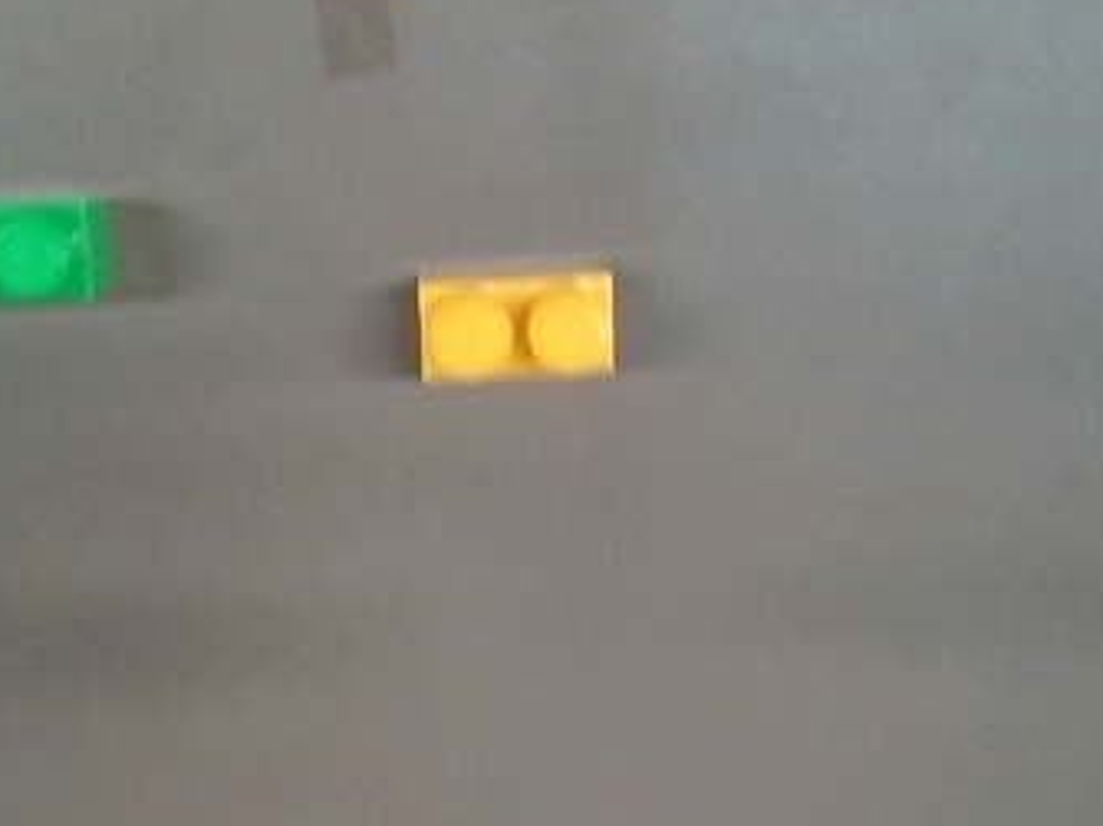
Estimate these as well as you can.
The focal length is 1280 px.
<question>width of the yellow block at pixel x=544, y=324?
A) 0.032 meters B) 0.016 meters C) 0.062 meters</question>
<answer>A) 0.032 meters</answer>
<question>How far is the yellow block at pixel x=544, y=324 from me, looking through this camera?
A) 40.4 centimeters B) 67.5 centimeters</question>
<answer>A) 40.4 centimeters</answer>
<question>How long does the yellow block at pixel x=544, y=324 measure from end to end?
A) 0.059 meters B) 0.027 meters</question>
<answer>A) 0.059 meters</answer>
